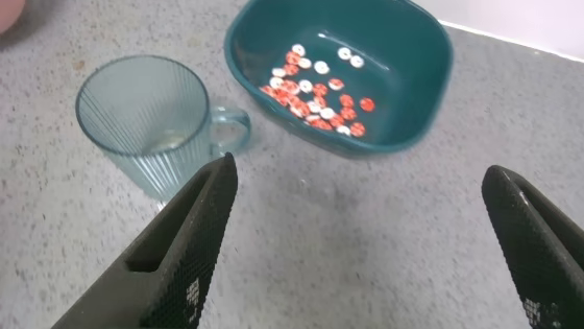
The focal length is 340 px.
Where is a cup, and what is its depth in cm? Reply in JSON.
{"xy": [149, 120], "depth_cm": 31.2}
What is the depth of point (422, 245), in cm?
35.7
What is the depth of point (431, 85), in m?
0.369
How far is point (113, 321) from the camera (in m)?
0.064
